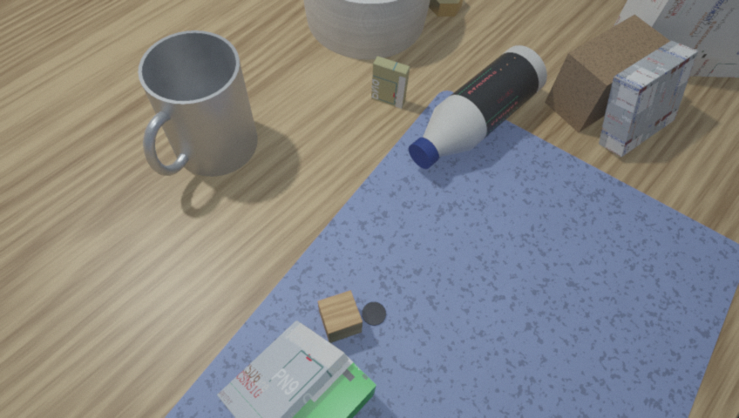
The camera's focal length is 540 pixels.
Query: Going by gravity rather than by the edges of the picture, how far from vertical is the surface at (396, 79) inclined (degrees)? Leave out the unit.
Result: 0
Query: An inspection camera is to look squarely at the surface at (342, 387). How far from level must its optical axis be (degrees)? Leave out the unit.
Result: 90
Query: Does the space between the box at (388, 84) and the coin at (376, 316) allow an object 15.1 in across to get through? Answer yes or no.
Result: no
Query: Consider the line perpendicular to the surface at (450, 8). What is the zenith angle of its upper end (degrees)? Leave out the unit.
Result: 89
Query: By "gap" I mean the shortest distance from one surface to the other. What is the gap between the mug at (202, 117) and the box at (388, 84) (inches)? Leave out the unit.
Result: 5.3
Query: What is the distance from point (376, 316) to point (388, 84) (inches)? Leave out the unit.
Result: 9.9
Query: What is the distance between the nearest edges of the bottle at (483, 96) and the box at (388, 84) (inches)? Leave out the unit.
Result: 1.6
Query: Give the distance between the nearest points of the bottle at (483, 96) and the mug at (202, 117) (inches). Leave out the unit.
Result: 6.3
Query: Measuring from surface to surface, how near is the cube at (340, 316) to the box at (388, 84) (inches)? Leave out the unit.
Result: 9.3
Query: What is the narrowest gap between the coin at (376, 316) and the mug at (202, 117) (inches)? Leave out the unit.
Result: 7.8
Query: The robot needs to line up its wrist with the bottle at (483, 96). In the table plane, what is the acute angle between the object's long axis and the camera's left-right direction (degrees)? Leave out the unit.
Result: 45
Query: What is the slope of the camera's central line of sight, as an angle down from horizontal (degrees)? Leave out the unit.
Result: 60
